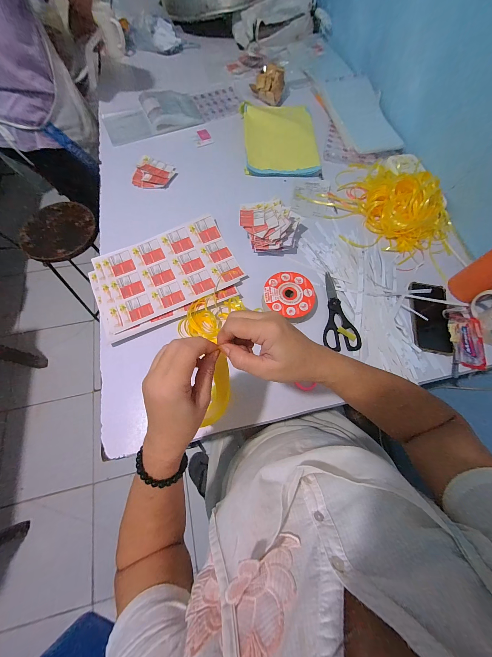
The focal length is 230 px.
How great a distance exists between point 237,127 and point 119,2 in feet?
2.613

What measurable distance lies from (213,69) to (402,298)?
107.8 centimetres

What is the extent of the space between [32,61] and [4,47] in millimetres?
59

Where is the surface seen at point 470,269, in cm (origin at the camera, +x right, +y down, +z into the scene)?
(50.3, -13.3, 52.7)

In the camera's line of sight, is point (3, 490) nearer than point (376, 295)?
No

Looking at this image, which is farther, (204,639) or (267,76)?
(267,76)

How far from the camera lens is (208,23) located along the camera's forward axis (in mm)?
938

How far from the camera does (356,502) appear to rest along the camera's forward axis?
238 mm

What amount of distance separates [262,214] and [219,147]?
1.197 feet

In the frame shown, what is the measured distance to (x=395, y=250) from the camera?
0.601 metres

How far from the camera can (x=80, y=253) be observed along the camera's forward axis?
87.6 centimetres

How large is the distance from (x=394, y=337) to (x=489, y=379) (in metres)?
0.334

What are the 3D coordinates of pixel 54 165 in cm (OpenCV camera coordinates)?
(-68.3, -58.1, 83.7)

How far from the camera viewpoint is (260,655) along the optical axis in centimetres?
16.2

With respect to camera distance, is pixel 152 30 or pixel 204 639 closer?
pixel 204 639

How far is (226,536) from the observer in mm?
241

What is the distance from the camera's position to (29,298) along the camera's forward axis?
1345mm

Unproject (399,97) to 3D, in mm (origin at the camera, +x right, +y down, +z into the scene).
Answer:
(461, -696, 708)

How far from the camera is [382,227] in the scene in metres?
0.600

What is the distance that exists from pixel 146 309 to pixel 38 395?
1154 mm

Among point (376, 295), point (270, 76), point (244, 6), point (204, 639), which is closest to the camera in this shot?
point (204, 639)

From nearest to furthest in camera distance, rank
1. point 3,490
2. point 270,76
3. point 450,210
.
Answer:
point 450,210
point 270,76
point 3,490

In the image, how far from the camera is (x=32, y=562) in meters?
0.990
